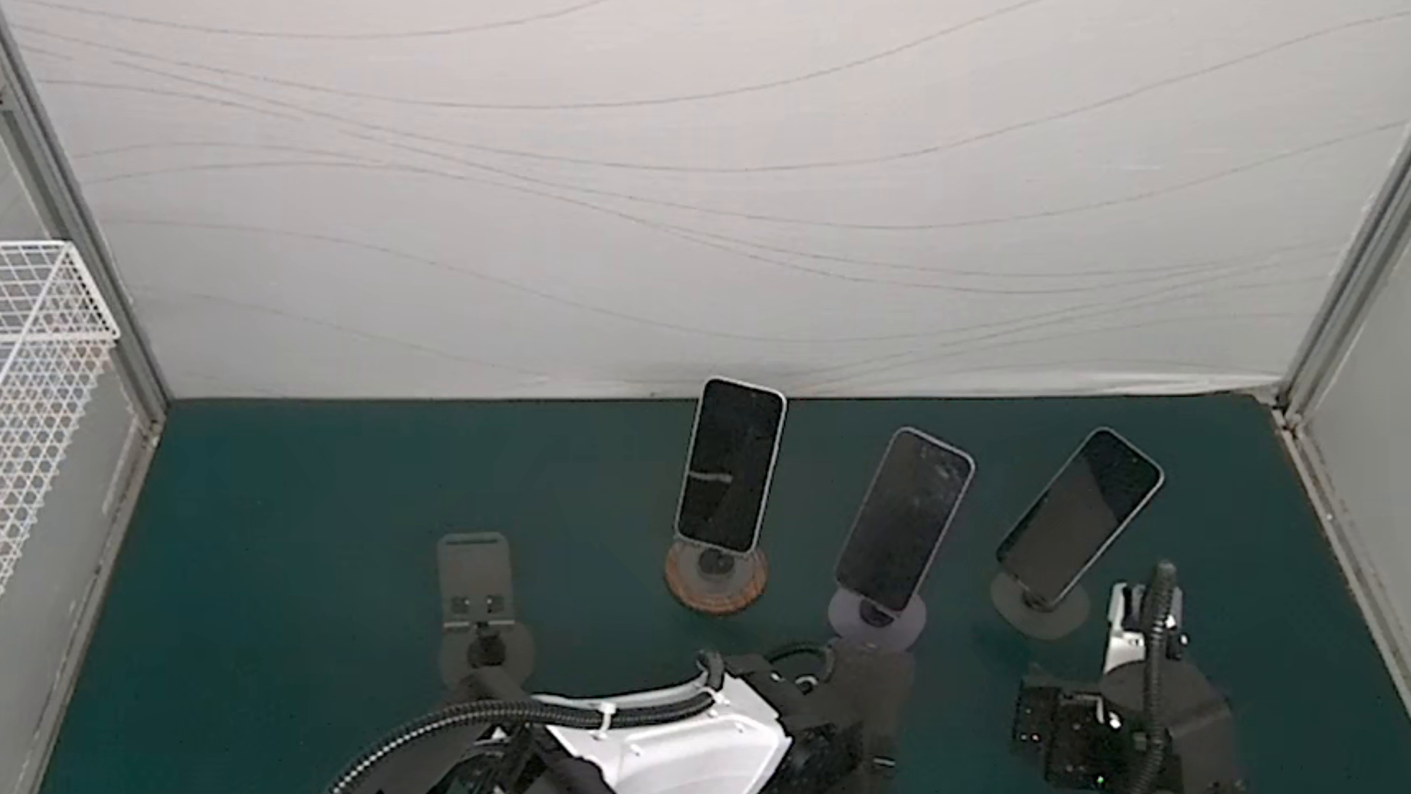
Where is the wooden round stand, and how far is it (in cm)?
(717, 582), 110.0 cm
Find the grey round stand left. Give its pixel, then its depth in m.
(484, 654), 1.058 m
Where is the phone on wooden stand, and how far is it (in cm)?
(746, 419), 100.8 cm
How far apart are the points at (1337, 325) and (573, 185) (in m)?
0.757
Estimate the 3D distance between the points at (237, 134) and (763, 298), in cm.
49.6
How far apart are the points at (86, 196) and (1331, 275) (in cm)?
117.4
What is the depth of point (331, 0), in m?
0.942
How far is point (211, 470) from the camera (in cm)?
119.3
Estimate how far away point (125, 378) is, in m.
1.215
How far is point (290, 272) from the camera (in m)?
1.166
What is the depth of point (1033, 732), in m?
0.814
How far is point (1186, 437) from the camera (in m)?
1.237
